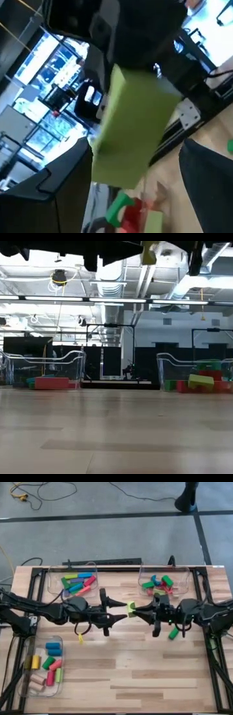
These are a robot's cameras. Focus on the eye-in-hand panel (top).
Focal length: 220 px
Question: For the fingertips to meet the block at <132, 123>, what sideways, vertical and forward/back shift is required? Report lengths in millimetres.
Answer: left: 1 millimeter, up: 13 millimeters, forward: 3 millimeters

